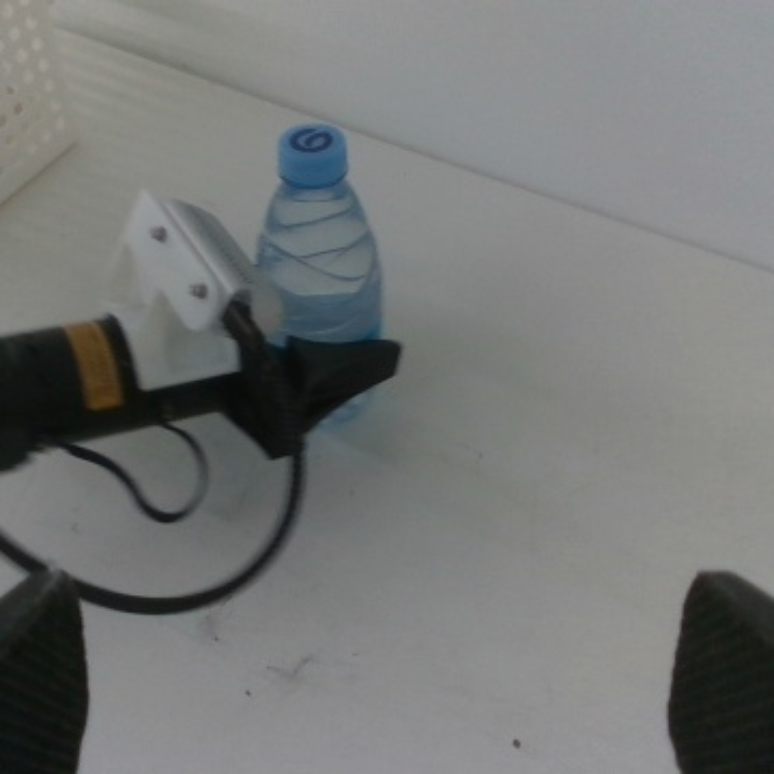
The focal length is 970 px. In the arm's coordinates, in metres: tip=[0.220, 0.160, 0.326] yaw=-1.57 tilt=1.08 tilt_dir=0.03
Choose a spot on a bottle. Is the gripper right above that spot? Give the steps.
Bottle: pixel (314, 254)
Where the gripper would land: below the picture
Error right in the picture ≈ -0.025 m
Error up in the picture ≈ 0.284 m
Picture right, in the arm's axes = (cos(yaw), sin(yaw)) = (cos(-1.57), sin(-1.57)) = (0.001, -1.000)
Picture up, in the arm's axes = (-sin(yaw), cos(yaw)) = (1.000, 0.001)
Move = error right × picture right + error up × picture up = -0.025 × (0.001, -1.000) + 0.284 × (1.000, 0.001) = (0.284, 0.025) m
Target = tip + move = (0.220, 0.160) + (0.284, 0.025) = (0.504, 0.185) m
Length of the move = √(0.284² + 0.025²) = 0.285 m
Lined up (within 0.02 m)? 0.285 ≥ 0.02, so no
